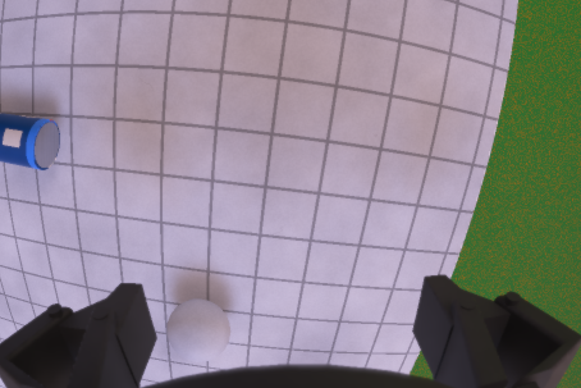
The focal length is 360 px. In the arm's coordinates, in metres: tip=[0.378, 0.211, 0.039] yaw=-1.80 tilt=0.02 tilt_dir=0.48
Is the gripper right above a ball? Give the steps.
Ball: pixel (198, 331)
Where the gripper would land: (283, 236)
Error right in the picture: about -0.036 m
Error up in the picture: about -0.031 m
Picture right, in the arm's axes = (cos(yaw), sin(yaw)) = (cos(-1.80), sin(-1.80)) = (-0.227, -0.974)
Picture up, in the arm's axes = (-sin(yaw), cos(yaw)) = (0.974, -0.227)
Move = error right * picture right + error up * picture up = -0.036 * (-0.227, -0.974) + (-0.031) * (0.974, -0.227) = (-0.022, 0.042) m
New position = tip + move = (0.378, 0.211) + (-0.022, 0.042) = (0.356, 0.253) m
Length of the move = sqrt((-0.022)^2 + 0.042^2) = 0.047 m
Lined up (within 0.02 m)? 0.047 >= 0.02, so no
